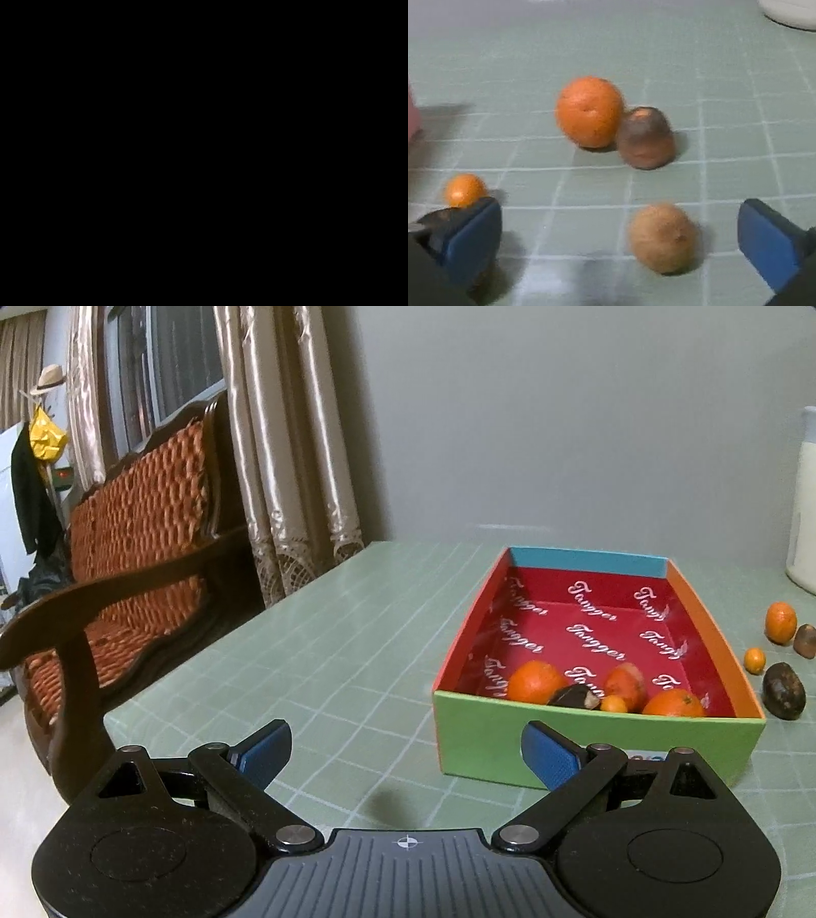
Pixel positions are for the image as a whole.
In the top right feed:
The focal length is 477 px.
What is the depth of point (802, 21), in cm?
38.2
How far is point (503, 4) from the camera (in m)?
0.554
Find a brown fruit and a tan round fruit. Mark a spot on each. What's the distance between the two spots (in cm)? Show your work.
Brown fruit: at (646, 138), depth ≈ 24.3 cm
Tan round fruit: at (663, 236), depth ≈ 17.4 cm
Difference in the image plane ≈ 3.2 cm
Depth difference = 24.3 - 17.4 = 6.9 cm
Distance = √(difference in the image plane² + depth difference²) = √(3.2² + 6.9²) = 7.6 cm
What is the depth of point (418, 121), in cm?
32.1
